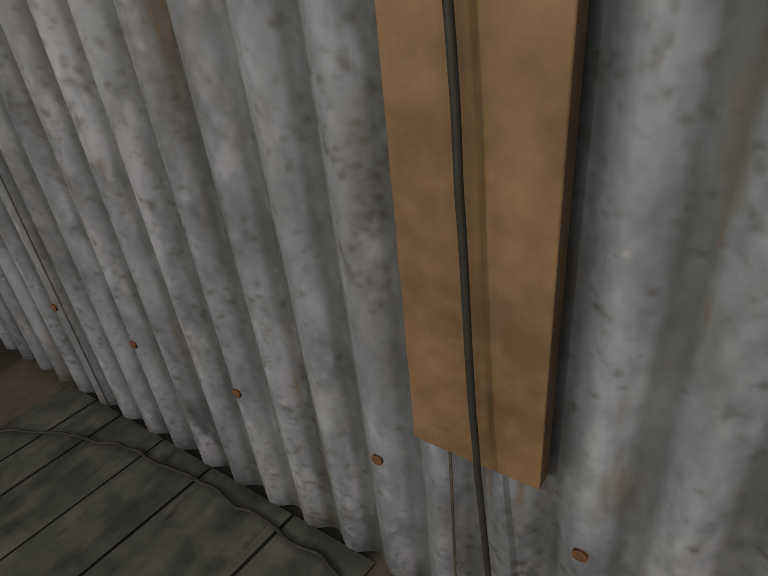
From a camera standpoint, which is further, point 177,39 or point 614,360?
point 177,39

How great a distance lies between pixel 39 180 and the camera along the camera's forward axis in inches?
29.29

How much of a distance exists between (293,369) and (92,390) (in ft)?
2.113

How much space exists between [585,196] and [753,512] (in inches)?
10.10

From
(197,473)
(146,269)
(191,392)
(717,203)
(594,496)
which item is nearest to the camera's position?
(717,203)

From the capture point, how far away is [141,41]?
502mm

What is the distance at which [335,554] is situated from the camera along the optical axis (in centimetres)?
76.1

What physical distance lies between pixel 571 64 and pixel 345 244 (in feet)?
0.779

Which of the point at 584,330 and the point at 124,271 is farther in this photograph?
the point at 124,271

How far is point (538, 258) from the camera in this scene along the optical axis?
360 millimetres

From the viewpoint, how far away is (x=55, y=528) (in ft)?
2.746

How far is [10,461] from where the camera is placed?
959 millimetres

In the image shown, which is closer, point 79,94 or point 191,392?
point 79,94

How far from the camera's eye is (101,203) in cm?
71.5

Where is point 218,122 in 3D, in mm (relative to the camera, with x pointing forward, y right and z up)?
(500, -144, 144)

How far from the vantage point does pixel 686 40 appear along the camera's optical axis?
0.909 ft

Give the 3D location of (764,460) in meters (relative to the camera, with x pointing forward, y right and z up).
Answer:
(0.377, 0.249, -0.113)

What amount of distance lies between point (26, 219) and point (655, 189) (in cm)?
87.4

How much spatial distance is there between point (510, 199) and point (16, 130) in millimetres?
661

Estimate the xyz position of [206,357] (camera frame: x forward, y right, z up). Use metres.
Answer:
(0.743, -0.229, -0.090)

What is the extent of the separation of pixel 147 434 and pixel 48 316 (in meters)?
0.271

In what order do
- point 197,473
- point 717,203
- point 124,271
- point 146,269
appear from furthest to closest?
1. point 197,473
2. point 124,271
3. point 146,269
4. point 717,203

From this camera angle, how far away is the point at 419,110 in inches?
13.98
